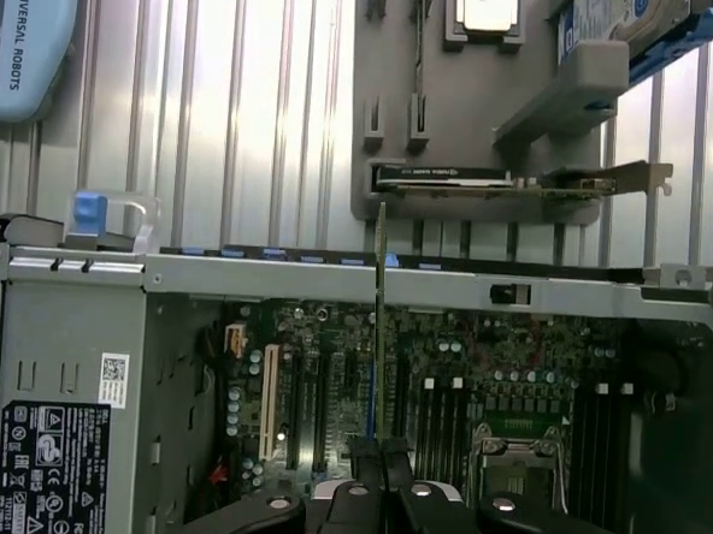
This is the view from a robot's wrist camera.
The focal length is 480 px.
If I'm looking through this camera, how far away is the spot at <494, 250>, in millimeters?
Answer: 397
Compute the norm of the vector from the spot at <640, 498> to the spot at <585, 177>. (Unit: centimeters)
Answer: 25.2
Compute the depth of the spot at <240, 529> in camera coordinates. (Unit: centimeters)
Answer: 8.0
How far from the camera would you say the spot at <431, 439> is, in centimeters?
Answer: 36.9
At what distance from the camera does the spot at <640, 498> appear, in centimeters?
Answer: 36.2
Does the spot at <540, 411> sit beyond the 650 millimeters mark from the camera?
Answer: No.
